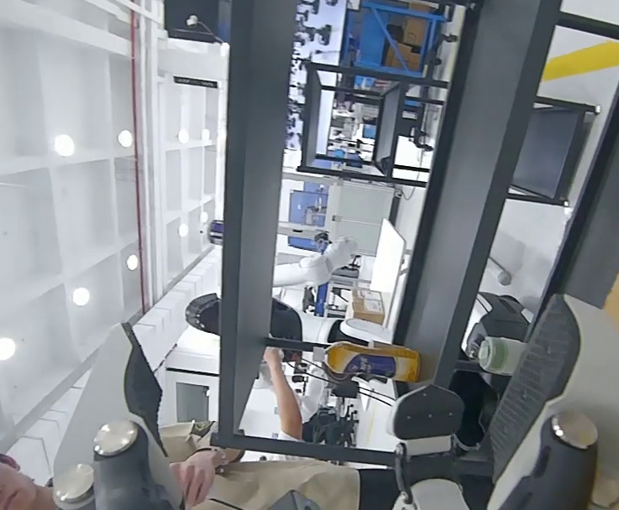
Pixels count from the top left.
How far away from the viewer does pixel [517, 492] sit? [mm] ~66 mm
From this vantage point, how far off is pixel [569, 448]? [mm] ~66 mm
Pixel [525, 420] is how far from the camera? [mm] ~80 mm
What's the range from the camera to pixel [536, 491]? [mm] ~64 mm
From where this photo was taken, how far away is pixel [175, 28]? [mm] ~3508 mm
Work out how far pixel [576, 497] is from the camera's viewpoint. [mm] ~62 mm
